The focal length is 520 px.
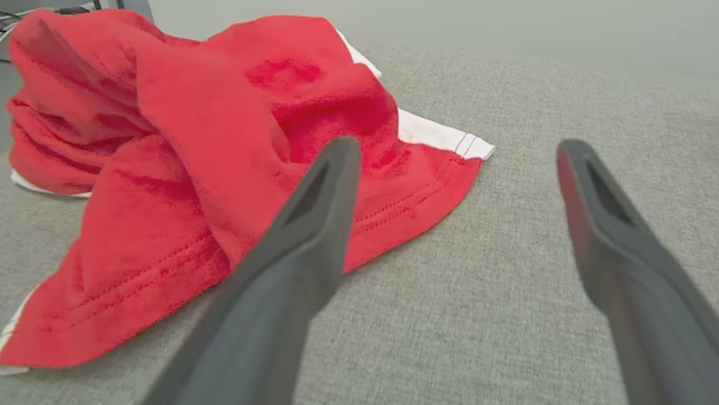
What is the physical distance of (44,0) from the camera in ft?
4.765

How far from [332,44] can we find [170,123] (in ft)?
0.492

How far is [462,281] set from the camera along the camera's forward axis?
22.0cm

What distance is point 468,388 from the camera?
0.615 feet

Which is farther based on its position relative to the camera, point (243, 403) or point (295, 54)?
point (295, 54)

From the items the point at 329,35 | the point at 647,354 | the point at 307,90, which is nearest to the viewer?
the point at 647,354

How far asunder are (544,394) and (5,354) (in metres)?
0.189

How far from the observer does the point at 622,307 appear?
0.230 ft

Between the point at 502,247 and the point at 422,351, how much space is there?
0.060 m

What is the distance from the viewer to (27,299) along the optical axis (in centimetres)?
22.6

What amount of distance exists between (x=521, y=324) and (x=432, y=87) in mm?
194

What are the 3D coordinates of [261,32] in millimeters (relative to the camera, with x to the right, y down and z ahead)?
(-64, -112, 346)

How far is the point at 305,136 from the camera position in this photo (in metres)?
0.265

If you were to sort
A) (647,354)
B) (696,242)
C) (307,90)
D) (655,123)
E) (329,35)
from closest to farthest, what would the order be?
(647,354) → (696,242) → (307,90) → (655,123) → (329,35)

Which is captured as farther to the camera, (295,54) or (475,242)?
(295,54)

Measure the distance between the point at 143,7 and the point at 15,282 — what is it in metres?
0.743

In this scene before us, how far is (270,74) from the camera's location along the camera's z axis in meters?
0.322

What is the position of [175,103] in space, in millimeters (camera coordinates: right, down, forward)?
(-71, -39, 216)

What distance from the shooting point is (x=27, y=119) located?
0.297 m

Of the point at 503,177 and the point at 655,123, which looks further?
the point at 655,123

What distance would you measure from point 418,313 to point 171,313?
0.317 feet

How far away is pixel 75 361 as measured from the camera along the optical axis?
206mm

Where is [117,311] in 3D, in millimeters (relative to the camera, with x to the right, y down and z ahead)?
(-84, 37, 210)
